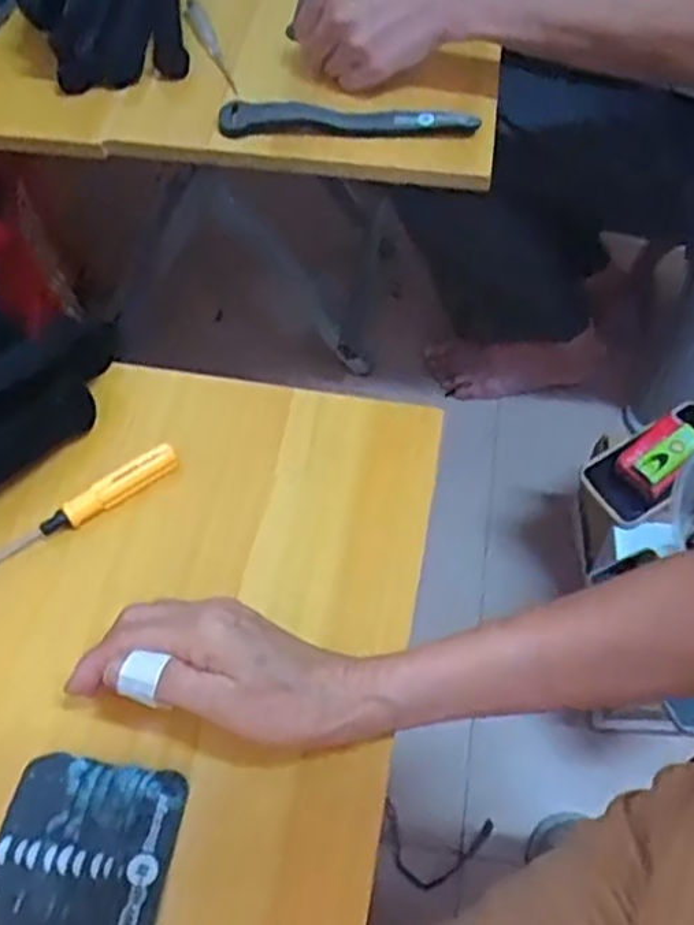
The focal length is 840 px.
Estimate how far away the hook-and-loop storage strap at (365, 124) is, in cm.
64.1
